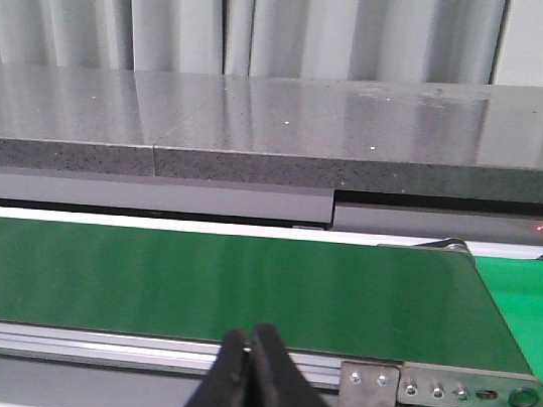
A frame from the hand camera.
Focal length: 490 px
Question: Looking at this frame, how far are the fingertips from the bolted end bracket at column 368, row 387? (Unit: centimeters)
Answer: Distance is 20.5 centimeters.

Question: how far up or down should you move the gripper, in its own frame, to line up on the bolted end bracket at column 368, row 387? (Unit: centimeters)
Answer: Go 12.2 centimeters down.

